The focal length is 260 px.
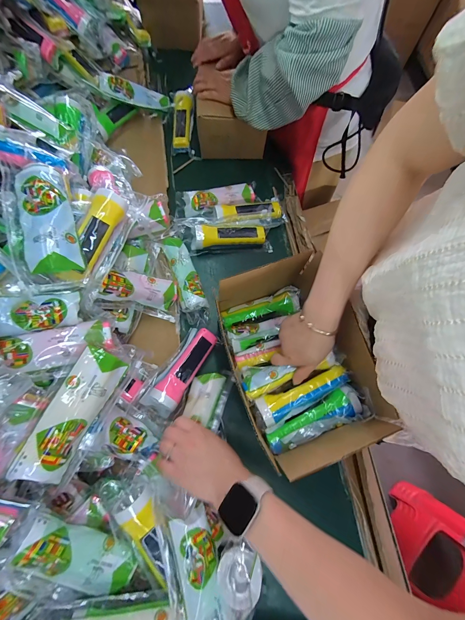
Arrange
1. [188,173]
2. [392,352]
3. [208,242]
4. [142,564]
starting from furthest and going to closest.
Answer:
[188,173]
[208,242]
[142,564]
[392,352]

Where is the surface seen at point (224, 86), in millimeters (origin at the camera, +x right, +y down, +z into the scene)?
(-17, -500, 579)

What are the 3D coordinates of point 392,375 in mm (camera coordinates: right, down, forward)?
(175, 71, 283)

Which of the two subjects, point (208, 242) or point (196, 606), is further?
point (208, 242)

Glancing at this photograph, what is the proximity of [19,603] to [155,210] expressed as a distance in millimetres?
587

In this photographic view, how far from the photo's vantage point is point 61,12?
1.924 feet

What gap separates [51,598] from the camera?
31.3 cm

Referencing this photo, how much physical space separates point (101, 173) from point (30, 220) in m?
0.226

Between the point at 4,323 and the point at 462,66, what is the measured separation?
0.497 meters

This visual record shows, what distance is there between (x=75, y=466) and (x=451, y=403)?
425 mm

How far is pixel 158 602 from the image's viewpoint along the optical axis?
341 millimetres

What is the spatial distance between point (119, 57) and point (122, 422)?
35.27 inches

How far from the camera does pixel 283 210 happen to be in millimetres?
628

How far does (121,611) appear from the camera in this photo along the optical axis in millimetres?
324

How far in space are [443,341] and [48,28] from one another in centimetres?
94.5

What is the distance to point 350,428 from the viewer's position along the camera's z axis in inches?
15.45

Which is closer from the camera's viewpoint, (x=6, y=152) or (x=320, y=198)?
(x=6, y=152)

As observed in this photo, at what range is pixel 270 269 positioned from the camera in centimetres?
40.8

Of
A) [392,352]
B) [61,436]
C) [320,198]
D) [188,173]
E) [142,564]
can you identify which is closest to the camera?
[392,352]

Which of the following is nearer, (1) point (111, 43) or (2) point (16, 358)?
(2) point (16, 358)

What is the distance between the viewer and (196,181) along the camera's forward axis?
0.673 meters

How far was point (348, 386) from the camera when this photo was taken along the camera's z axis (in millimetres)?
431

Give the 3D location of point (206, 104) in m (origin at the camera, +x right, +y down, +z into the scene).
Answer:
(-0.060, -0.471, 0.594)
